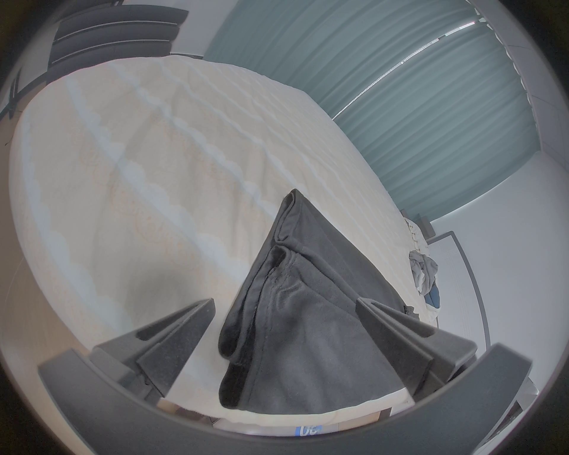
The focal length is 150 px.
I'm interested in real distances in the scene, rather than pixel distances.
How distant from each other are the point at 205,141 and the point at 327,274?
0.20m

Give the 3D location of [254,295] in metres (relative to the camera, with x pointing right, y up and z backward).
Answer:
(-0.022, -0.051, -0.110)

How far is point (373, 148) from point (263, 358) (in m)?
1.73

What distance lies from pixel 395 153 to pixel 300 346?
176.6 cm

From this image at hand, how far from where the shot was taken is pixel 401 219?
3.429 ft

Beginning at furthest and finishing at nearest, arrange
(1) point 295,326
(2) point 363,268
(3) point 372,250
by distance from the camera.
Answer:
1. (3) point 372,250
2. (2) point 363,268
3. (1) point 295,326

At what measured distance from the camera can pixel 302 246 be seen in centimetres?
15.7

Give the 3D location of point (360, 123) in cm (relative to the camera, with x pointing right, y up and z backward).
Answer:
(72.0, 97.8, -117.2)

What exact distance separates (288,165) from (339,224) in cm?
13.1

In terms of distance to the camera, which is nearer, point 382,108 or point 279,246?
point 279,246

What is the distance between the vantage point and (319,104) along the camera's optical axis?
3.883 ft

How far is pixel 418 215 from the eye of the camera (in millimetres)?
1565

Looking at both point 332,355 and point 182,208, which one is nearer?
point 182,208

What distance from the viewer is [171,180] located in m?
0.10

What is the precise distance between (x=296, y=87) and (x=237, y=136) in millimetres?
1576

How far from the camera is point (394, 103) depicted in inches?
36.60

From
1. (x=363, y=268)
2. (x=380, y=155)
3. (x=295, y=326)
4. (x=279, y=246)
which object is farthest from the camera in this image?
(x=380, y=155)

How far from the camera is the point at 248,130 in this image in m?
0.20

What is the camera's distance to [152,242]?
0.08 metres

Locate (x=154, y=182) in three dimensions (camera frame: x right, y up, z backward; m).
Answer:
(-0.097, 0.034, -0.092)

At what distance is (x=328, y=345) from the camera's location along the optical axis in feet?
0.41

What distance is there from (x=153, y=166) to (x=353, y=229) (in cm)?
31.6

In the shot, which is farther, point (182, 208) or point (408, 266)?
point (408, 266)
